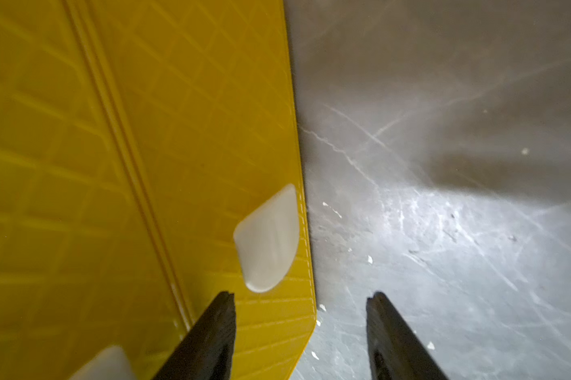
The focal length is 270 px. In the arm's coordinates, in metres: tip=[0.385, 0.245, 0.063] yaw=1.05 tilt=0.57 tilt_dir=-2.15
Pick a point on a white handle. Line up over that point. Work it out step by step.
White handle: pixel (268, 239)
Going straight down, the gripper lands at: (354, 218)
Error right in the image ~ -0.024 m
Error up in the image ~ 0.004 m
Image right, in the arm's axes = (cos(yaw), sin(yaw)) = (cos(1.05), sin(1.05)) = (0.498, 0.867)
Image up, in the arm's axes = (-sin(yaw), cos(yaw)) = (-0.867, 0.498)
Move = error right * image right + error up * image up = -0.024 * (0.498, 0.867) + 0.004 * (-0.867, 0.498) = (-0.015, -0.019) m
Goal = tip + move = (0.385, 0.245) + (-0.015, -0.019) = (0.370, 0.226) m
Length of the move = sqrt((-0.015)**2 + (-0.019)**2) = 0.024 m
Lined up already (within 0.02 m)? 0.024 >= 0.02, so no
